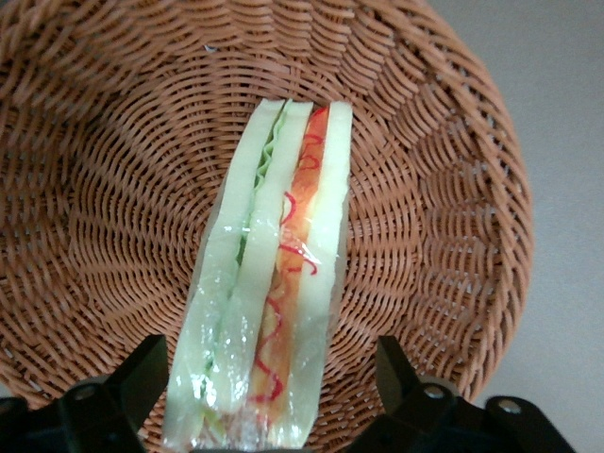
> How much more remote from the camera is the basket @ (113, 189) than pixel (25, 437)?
12.6 cm
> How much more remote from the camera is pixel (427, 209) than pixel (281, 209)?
6.8 cm
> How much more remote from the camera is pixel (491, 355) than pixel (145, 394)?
5.3 cm
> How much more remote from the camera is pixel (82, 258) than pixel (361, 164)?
3.1 cm
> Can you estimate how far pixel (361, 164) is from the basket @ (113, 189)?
14.8 cm
